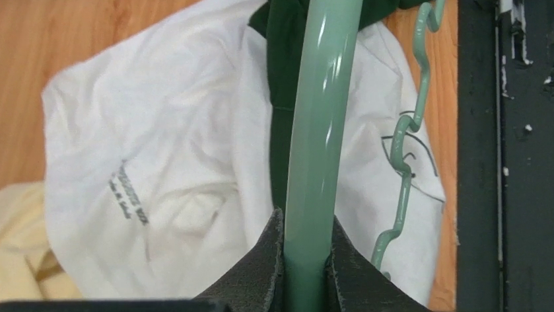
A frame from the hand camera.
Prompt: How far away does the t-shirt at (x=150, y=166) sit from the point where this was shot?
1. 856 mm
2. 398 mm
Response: 2

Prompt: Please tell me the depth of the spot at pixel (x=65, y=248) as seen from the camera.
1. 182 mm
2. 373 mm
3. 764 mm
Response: 2

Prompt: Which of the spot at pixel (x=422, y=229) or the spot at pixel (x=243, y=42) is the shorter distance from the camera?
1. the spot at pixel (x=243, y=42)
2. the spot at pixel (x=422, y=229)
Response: 2

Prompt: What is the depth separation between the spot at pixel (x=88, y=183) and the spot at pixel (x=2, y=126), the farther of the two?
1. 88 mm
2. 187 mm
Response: 1

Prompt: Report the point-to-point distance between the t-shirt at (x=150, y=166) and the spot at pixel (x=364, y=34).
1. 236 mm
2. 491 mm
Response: 1

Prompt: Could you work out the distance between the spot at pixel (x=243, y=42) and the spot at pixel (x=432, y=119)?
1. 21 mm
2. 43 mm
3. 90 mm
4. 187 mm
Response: 4

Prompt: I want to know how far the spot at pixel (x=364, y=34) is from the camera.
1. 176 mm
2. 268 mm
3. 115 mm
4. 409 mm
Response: 4

